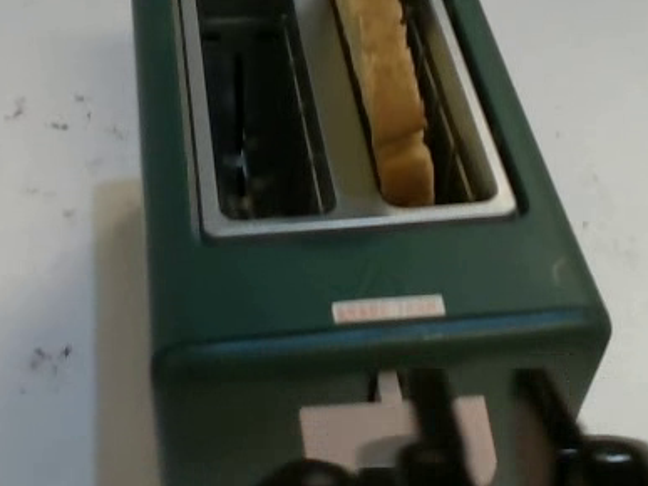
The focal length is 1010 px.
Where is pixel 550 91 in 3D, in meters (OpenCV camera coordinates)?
(0.129, -0.087, 0.585)

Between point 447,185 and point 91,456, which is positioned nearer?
point 447,185

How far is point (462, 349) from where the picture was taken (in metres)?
0.274

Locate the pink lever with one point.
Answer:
(394,436)

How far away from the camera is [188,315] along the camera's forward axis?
0.891 feet

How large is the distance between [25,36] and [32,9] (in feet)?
0.084

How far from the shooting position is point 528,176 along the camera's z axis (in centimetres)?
30.9

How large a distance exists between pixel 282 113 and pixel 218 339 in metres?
0.165

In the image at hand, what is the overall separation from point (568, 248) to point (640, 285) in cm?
22.1

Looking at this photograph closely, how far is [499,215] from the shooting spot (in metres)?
0.298

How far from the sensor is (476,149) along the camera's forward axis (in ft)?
1.055

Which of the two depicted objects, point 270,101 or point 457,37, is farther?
point 270,101

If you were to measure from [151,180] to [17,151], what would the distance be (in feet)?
0.849

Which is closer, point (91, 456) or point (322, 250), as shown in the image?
point (322, 250)

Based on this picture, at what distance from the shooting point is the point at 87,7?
0.621 metres

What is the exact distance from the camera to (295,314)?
0.272 meters

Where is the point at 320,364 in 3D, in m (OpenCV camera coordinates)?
(-0.001, 0.032, 0.269)

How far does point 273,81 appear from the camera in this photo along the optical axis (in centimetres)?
41.7
